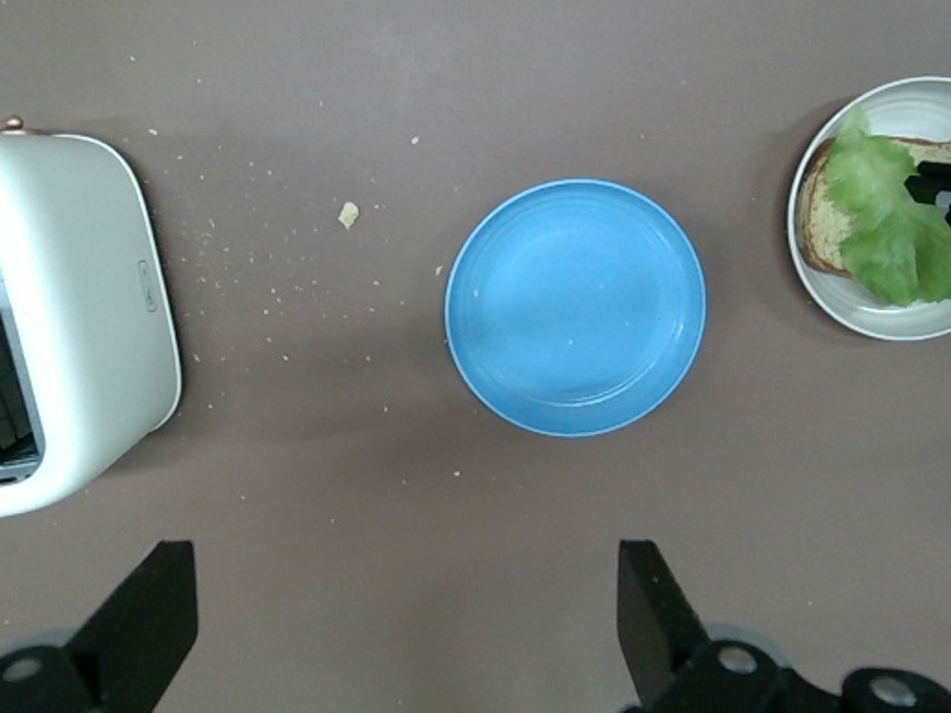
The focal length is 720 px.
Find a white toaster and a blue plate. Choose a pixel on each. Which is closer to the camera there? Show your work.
White toaster: pixel (19, 231), depth ≈ 38.9 cm
Blue plate: pixel (578, 296), depth ≈ 56.1 cm
Depths: 38.9 < 56.1
Closer: white toaster
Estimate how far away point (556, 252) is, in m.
0.554
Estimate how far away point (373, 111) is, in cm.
53.9
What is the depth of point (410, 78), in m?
0.535
